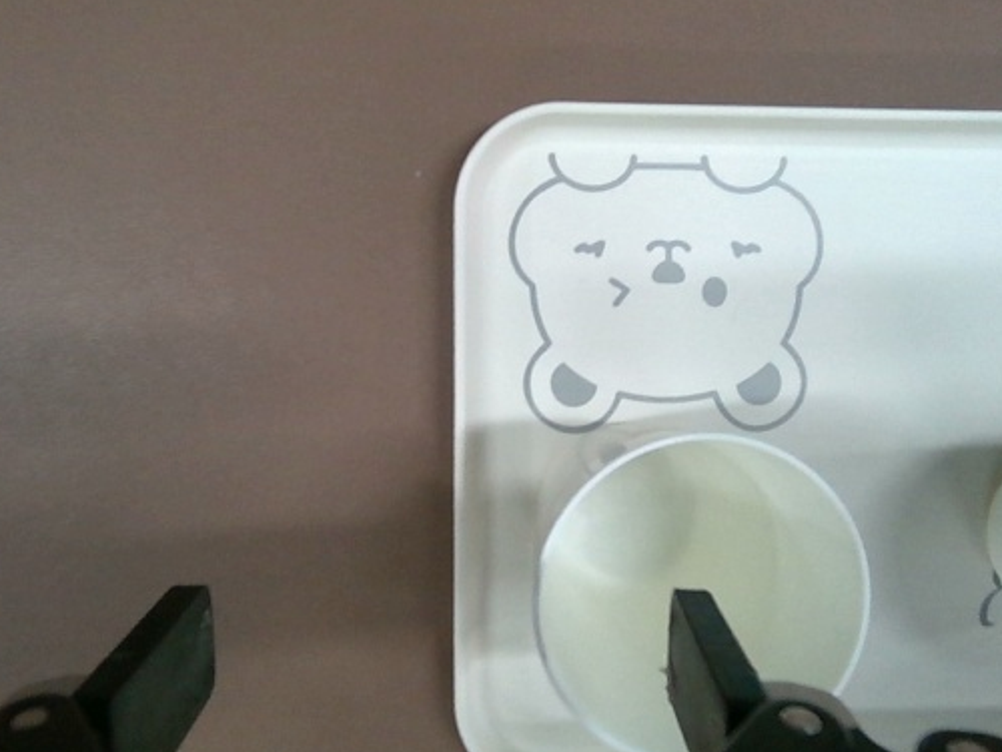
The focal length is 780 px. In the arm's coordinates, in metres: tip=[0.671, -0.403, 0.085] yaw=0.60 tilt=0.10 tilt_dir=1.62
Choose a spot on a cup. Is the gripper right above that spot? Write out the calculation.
Cup: at (650, 518)
Where the gripper would land: (444, 527)
Gap right in the picture ~ 0.067 m
Gap up in the picture ~ 0.003 m
Picture right, in the arm's axes = (cos(yaw), sin(yaw)) = (cos(0.60), sin(0.60)) = (0.825, 0.565)
Picture up, in the arm's axes = (-sin(yaw), cos(yaw)) = (-0.565, 0.825)
Move = gap right * picture right + gap up * picture up = 0.067 * (0.825, 0.565) + 0.003 * (-0.565, 0.825) = (0.054, 0.040) m
Target = tip + move = (0.671, -0.403) + (0.054, 0.040) = (0.725, -0.363) m
Length of the move = sqrt(0.054**2 + 0.040**2) = 0.067 m
Lined up (within 0.02 m)? 0.067 >= 0.02, so no
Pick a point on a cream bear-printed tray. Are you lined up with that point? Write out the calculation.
Cream bear-printed tray: at (880, 293)
Where the gripper would land: (444, 527)
Gap right in the picture ~ 0.147 m
Gap up in the picture ~ 0.074 m
Picture right, in the arm's axes = (cos(yaw), sin(yaw)) = (cos(0.60), sin(0.60)) = (0.825, 0.565)
Picture up, in the arm's axes = (-sin(yaw), cos(yaw)) = (-0.565, 0.825)
Move = gap right * picture right + gap up * picture up = 0.147 * (0.825, 0.565) + 0.074 * (-0.565, 0.825) = (0.079, 0.144) m
Target = tip + move = (0.671, -0.403) + (0.079, 0.144) = (0.750, -0.259) m
Length of the move = sqrt(0.079**2 + 0.144**2) = 0.164 m
Lined up (within 0.02 m)? 0.164 >= 0.02, so no
